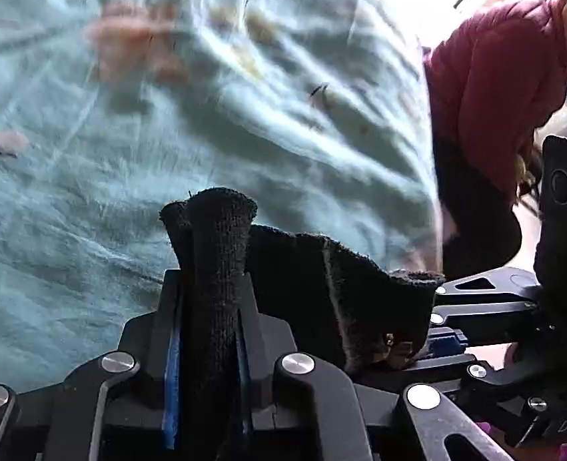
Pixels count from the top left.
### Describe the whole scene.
A black gripper with silver-coloured screws reaches in from the bottom and right of the view, with black fabric bunched up at its fingers. Behind it is a wrinkled teal sheet with blurry orange and pale patches. Something puffy and maroon is at the upper right.

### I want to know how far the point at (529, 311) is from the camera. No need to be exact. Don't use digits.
Seventeen centimetres

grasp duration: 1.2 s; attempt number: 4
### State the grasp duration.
1.2 s

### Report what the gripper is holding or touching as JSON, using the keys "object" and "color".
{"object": "fabric", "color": "black"}

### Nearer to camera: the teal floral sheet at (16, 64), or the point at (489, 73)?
The teal floral sheet at (16, 64)

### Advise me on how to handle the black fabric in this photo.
Pinch a raised fold of the fabric firmly and lift it slowly so it doesn't slip or snag on the gripper.

